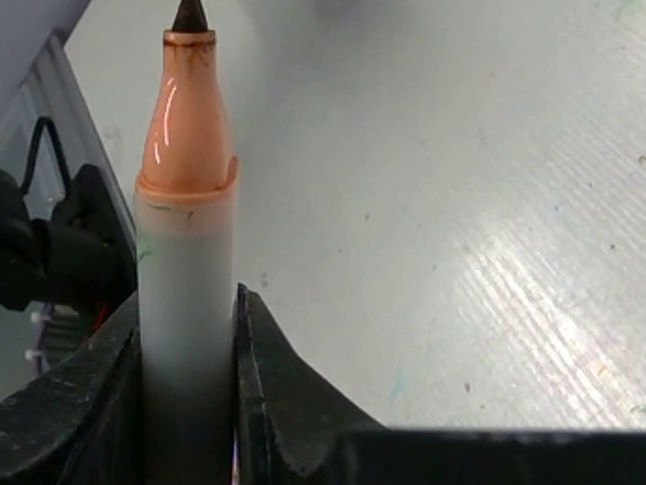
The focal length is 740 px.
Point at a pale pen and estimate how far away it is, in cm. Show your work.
Pixel: (186, 263)
Endpoints: (139, 301), (235, 303)
Apparent size = √((235 - 139)² + (303 - 301)²) = 96 px
Real size ≈ 1.4 cm
Distance from the camera = focal length × real size / apparent size = 740 × 1.4 / 96 = 10.8 cm
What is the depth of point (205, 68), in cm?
10.1
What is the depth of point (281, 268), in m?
0.45
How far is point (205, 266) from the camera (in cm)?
10.6
